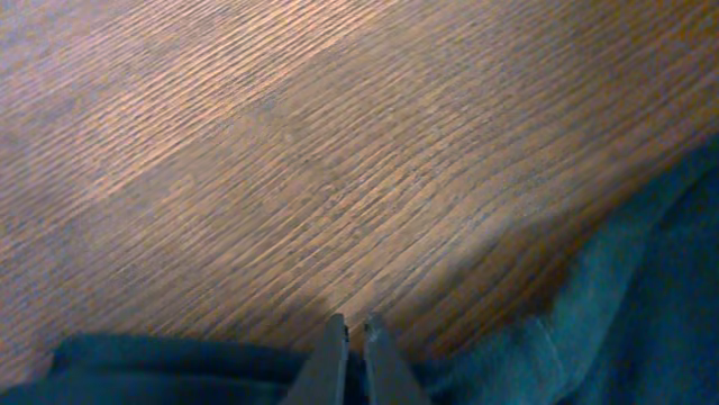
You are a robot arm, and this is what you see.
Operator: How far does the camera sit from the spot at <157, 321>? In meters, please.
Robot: Approximately 0.109 m
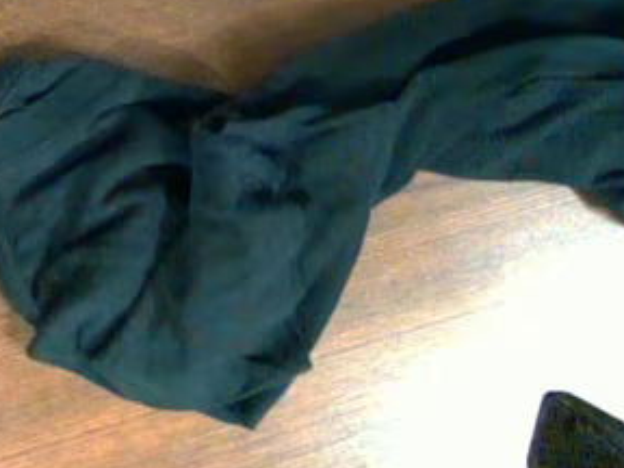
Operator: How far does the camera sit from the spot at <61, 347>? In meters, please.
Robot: Approximately 0.310 m
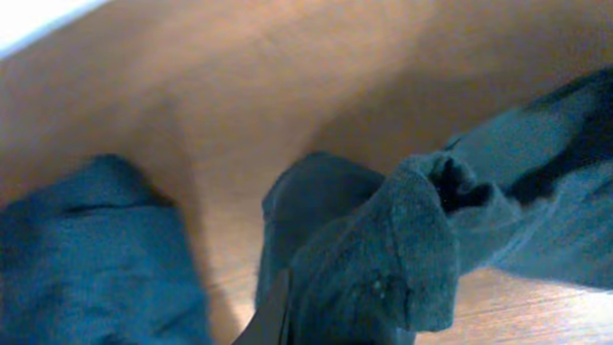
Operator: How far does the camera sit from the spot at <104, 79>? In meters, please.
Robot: Approximately 0.397 m
